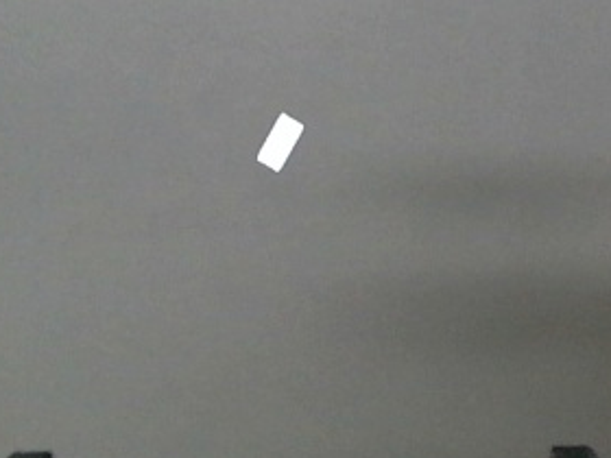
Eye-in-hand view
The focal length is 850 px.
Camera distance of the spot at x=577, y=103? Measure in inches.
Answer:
Approximately 21.3 in
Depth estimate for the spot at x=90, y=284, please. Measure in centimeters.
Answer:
Approximately 60.3 cm
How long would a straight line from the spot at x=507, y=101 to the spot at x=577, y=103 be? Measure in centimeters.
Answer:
Approximately 4.6 cm
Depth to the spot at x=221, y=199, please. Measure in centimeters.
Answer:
Approximately 57.8 cm
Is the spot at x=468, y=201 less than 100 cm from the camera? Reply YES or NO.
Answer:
YES
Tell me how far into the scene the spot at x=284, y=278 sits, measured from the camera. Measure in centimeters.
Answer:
Approximately 59.3 cm
